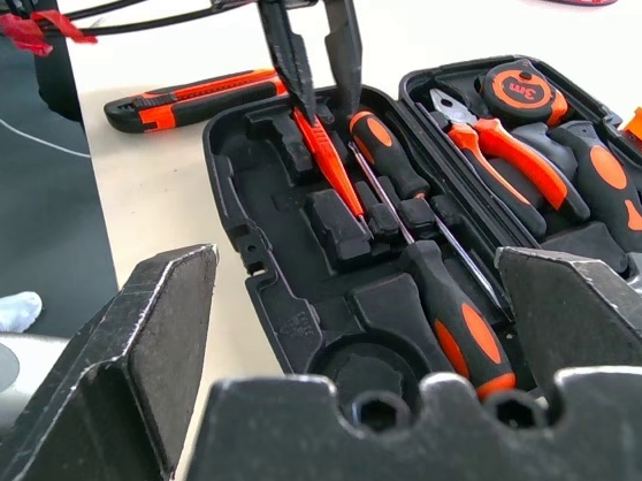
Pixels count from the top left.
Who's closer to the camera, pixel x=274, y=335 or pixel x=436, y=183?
Pixel x=274, y=335.
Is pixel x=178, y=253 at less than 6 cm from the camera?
No.
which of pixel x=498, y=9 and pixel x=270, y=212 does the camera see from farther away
Pixel x=498, y=9.
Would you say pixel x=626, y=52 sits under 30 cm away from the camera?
No.
